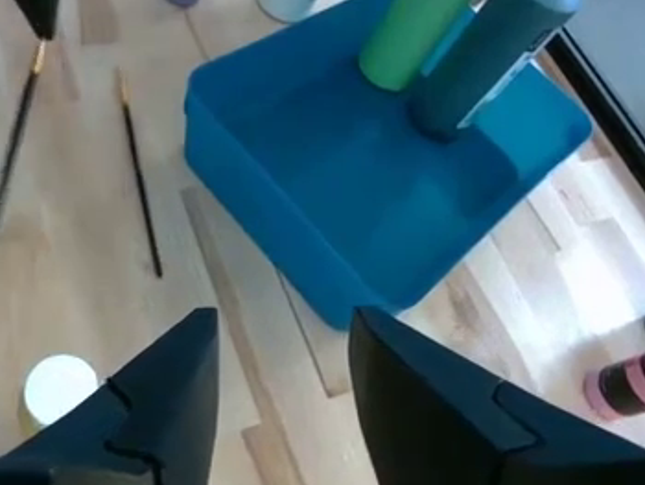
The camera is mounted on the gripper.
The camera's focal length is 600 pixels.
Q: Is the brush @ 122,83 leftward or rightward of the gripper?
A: left
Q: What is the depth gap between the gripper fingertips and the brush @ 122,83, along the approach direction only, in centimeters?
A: roughly 33.4 centimeters
